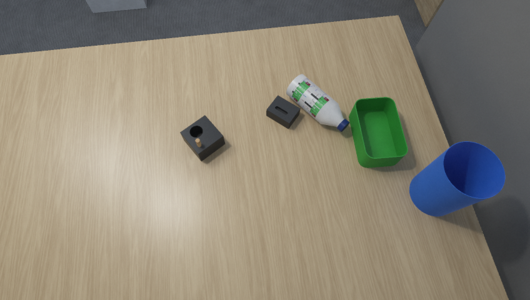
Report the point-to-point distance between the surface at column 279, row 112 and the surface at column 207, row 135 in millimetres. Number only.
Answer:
180
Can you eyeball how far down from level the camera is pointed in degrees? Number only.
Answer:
67
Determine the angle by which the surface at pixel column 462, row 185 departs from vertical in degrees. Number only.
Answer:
1
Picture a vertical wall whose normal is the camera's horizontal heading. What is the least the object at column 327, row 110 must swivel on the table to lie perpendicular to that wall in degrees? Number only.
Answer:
46
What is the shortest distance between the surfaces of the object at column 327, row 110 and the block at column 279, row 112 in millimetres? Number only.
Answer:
7
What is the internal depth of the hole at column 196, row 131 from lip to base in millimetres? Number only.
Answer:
33
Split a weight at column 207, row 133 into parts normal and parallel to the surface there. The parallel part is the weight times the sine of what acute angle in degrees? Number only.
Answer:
0
